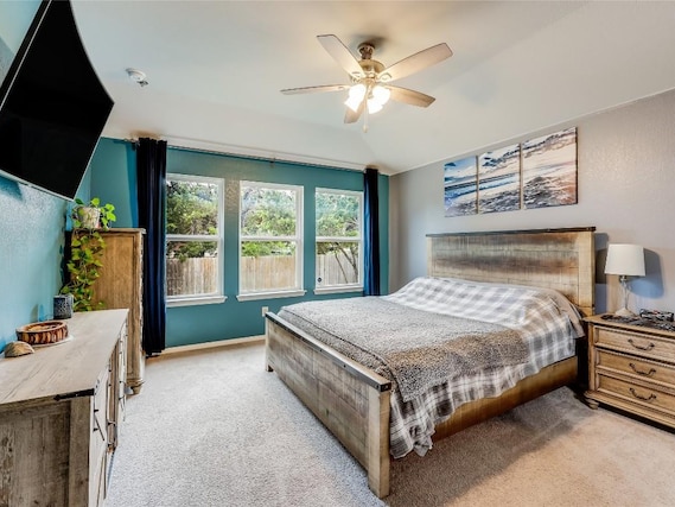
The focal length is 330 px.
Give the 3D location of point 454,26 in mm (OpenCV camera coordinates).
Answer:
(805, -1546, 2217)

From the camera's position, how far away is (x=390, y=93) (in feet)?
7.59

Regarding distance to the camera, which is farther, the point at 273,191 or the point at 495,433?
the point at 273,191

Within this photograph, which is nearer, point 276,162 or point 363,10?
point 363,10

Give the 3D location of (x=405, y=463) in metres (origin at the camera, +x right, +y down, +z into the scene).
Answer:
(0.39, 1.21, 1.89)

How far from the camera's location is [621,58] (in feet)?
7.63

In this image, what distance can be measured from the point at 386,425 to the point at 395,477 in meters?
0.40

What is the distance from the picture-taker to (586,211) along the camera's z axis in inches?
115

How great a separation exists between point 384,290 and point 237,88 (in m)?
3.53

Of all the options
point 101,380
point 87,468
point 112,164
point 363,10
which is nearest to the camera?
point 87,468

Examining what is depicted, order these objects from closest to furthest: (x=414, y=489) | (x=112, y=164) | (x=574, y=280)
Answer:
(x=414, y=489)
(x=574, y=280)
(x=112, y=164)

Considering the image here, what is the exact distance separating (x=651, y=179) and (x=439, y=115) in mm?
1966

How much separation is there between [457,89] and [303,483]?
3361 mm

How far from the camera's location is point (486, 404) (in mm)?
2093

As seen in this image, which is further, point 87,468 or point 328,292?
point 328,292

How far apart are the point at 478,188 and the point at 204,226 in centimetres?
340

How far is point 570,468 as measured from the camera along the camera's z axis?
71.3 inches

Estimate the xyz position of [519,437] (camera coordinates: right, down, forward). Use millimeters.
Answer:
(1197, 1209, 2118)

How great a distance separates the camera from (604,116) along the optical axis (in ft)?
9.15

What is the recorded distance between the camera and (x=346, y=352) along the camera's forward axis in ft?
6.78

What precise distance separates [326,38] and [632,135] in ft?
8.62

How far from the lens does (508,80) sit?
281cm

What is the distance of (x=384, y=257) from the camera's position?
211 inches
